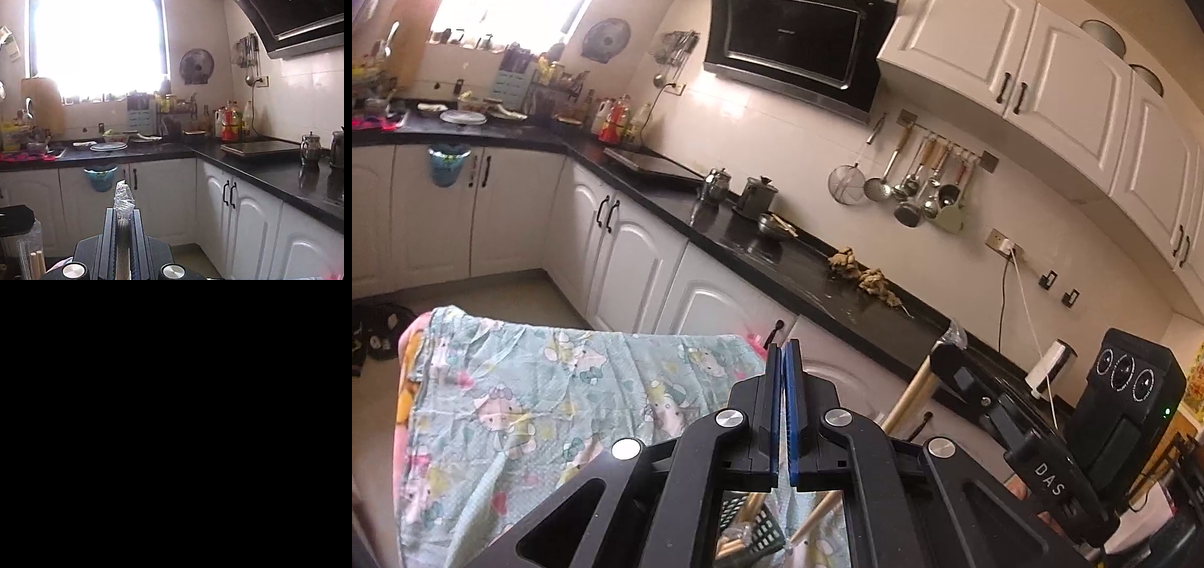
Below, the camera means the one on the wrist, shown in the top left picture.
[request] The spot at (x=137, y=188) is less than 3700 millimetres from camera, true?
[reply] Yes
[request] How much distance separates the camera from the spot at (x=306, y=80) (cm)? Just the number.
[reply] 138.7
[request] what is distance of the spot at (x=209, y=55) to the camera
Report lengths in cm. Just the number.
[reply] 214.3
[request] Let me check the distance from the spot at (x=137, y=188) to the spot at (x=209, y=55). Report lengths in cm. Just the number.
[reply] 124.8
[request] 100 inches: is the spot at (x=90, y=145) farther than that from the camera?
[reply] No
